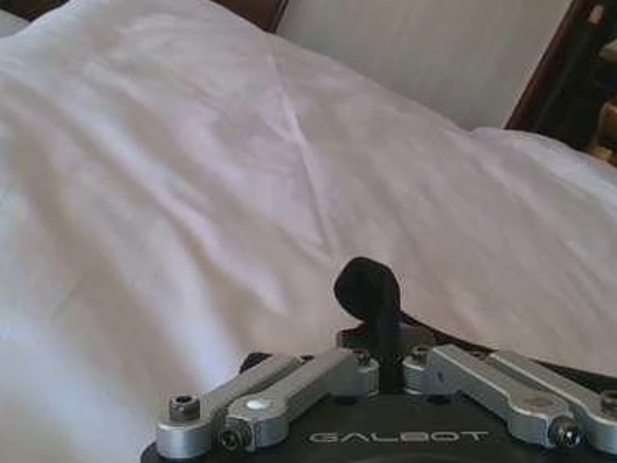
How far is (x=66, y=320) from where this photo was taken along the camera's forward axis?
257 mm

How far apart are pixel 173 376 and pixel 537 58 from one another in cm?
387.0

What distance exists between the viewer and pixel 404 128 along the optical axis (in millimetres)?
1025

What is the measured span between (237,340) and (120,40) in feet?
2.048

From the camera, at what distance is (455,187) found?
787 millimetres

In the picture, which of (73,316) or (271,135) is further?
(271,135)

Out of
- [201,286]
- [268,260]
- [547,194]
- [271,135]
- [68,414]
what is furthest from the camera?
[547,194]

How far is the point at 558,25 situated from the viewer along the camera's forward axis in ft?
11.887

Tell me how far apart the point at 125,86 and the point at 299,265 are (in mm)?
292

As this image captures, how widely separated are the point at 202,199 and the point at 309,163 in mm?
176

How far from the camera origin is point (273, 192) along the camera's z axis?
1.600 ft

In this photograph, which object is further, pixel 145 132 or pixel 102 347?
pixel 145 132

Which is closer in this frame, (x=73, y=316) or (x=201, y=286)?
(x=73, y=316)

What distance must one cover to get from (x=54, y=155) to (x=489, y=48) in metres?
3.607

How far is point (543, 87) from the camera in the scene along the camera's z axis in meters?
3.647

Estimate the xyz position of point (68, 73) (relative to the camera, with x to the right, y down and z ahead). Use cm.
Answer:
(-19.9, -13.2, 54.2)

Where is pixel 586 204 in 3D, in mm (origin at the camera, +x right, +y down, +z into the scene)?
(512, -50, 1162)

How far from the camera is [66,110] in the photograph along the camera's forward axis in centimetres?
47.1

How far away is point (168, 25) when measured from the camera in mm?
967

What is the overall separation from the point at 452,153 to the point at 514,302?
1.729 ft

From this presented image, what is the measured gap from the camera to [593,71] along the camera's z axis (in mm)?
3585

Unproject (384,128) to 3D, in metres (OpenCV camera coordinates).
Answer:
(0.114, -0.152, 0.950)

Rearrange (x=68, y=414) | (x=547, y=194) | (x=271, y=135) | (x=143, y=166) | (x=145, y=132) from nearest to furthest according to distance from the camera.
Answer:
(x=68, y=414)
(x=143, y=166)
(x=145, y=132)
(x=271, y=135)
(x=547, y=194)
